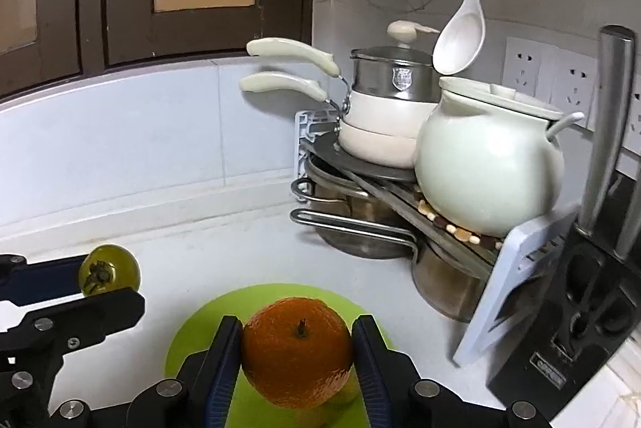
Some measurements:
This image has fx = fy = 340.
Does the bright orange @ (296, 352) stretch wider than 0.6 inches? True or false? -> True
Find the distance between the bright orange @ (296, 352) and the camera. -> 3.9 inches
